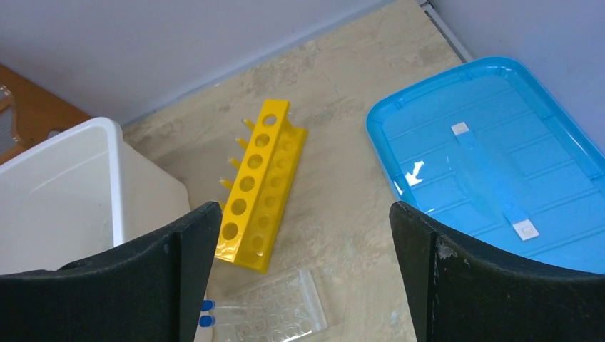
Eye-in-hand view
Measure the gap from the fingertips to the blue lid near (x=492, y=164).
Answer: 35.3 centimeters
